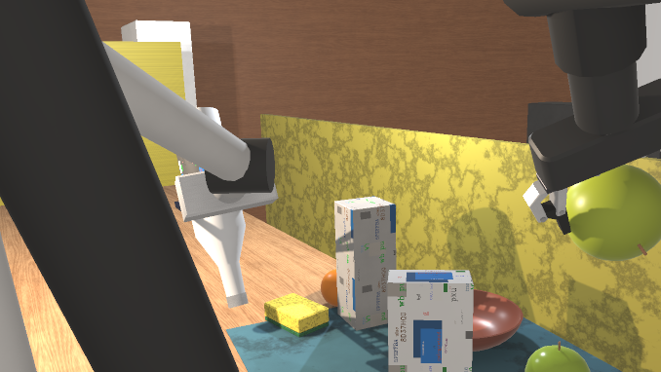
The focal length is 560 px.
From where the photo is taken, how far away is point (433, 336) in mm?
595

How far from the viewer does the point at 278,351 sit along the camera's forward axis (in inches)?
31.33

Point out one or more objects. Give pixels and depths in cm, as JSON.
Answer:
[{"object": "sponge", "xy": [296, 315], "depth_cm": 84.2}, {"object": "box", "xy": [430, 345], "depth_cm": 59.7}]

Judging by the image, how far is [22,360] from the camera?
338mm

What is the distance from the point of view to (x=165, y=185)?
208.2 cm

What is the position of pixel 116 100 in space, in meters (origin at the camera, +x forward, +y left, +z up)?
(0.210, 0.078, 0.031)

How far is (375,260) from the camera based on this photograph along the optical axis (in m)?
0.839

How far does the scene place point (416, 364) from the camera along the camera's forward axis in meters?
0.604

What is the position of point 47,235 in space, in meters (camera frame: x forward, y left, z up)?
(0.202, 0.099, -0.017)

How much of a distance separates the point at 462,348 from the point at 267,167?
0.920 feet

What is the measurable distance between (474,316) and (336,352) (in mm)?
226

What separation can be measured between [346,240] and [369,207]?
6.3cm

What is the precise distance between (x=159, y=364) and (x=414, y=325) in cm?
41.1

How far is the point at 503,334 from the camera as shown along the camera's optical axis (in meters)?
0.726

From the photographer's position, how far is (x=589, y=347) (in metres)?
1.009
